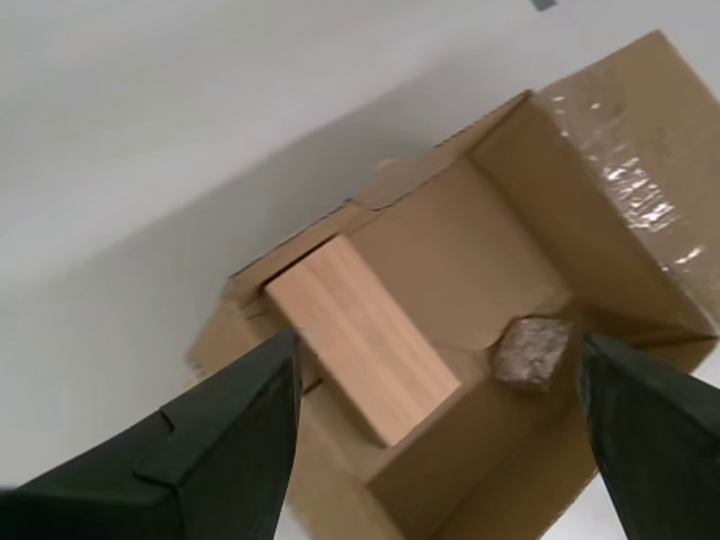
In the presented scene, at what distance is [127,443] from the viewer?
2.62 inches

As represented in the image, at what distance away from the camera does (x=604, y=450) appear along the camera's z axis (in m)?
0.093

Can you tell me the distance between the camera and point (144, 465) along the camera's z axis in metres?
0.062

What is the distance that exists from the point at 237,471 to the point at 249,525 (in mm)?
10

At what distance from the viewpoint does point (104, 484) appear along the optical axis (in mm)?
58

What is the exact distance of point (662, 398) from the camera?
0.077 m

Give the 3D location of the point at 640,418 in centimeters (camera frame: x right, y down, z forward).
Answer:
(3.9, 2.0, 8.3)

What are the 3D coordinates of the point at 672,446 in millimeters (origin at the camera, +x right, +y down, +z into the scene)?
(39, 22, 76)

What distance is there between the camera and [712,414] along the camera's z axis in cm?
7.2

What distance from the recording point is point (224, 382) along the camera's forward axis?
83 mm

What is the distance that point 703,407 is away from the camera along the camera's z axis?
0.242 feet

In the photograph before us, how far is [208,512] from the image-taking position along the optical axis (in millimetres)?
65

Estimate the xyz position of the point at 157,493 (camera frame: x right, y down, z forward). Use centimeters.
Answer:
(-1.8, 2.0, 5.6)

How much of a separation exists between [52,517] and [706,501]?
0.067m
